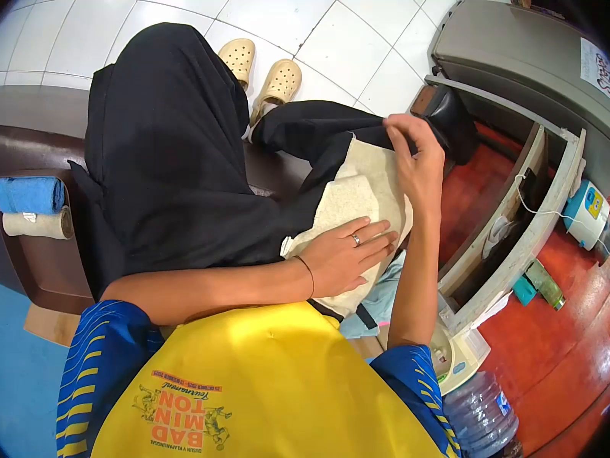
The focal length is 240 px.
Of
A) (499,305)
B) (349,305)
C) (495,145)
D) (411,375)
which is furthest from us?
(495,145)

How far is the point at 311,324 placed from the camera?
0.29 m

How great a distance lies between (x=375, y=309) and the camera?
1.665ft

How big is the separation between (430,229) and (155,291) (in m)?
0.33

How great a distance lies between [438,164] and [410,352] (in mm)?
255

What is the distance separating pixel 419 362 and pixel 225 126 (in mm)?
400

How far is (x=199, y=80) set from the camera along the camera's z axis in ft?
0.66

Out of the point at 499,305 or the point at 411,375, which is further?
the point at 499,305

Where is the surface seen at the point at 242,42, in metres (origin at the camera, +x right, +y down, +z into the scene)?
(-0.182, -0.573, 0.530)

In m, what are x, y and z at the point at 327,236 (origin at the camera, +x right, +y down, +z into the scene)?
(0.031, 0.010, 0.315)

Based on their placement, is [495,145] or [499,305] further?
[495,145]

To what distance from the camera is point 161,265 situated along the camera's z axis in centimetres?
22.8

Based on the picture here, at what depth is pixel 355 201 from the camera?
322 millimetres

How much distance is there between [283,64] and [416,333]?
78.3 centimetres

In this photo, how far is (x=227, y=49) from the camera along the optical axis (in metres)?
0.52

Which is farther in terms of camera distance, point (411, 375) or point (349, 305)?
point (349, 305)

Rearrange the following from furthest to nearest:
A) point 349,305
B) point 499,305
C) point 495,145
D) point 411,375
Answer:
1. point 495,145
2. point 499,305
3. point 349,305
4. point 411,375

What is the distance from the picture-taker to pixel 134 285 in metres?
0.20

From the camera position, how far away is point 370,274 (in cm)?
35.3

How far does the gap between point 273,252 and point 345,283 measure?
4.18 inches

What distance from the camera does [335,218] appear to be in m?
0.32

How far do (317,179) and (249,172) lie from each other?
36.8 cm

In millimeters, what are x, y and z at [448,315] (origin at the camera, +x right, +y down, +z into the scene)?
(442, 259, 583)
